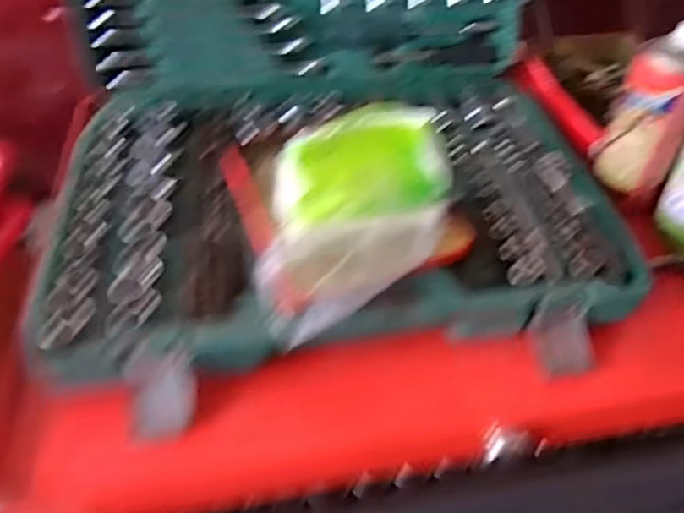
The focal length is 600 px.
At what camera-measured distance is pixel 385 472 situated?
48.9cm

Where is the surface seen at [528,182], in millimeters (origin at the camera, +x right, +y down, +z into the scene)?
(172, -69, 546)

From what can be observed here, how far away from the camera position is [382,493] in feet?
1.62

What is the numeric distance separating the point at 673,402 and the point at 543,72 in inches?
14.91

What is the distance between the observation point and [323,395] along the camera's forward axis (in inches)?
18.20

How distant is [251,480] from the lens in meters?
0.46

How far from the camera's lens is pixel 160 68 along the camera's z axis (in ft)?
2.07

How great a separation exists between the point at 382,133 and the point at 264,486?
0.28m

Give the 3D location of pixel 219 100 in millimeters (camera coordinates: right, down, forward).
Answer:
(-128, -166, 628)

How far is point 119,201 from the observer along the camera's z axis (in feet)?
1.75

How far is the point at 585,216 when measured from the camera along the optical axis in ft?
1.66

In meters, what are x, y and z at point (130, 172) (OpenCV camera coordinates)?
(-0.191, -0.078, 0.551)

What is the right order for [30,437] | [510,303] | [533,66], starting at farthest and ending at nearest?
[533,66] > [510,303] > [30,437]

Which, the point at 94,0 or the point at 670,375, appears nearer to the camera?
the point at 670,375

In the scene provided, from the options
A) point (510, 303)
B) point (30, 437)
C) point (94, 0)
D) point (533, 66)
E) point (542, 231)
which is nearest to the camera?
point (30, 437)

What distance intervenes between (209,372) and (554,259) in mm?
278

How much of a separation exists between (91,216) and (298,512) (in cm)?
28.8

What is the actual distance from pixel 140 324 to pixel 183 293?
0.04 meters

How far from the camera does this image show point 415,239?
0.43 meters

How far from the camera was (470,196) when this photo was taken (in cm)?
53.5

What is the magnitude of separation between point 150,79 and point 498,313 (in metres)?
0.43

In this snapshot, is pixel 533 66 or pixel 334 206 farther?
pixel 533 66

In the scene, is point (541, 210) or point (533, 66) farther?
point (533, 66)
